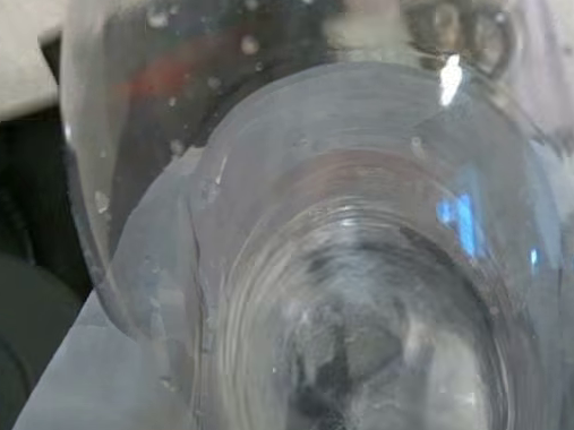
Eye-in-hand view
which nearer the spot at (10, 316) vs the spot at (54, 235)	the spot at (10, 316)
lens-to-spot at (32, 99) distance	38.5 centimeters
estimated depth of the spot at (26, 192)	35.9 centimeters
